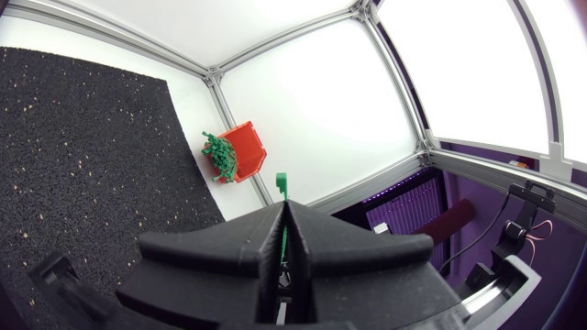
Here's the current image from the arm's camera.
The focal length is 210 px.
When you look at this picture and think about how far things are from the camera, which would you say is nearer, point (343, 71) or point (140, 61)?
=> Point (140, 61) is nearer the lens.
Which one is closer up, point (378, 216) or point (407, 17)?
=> Point (407, 17), it seems.
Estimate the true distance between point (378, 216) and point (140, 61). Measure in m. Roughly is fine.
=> 2.96 m
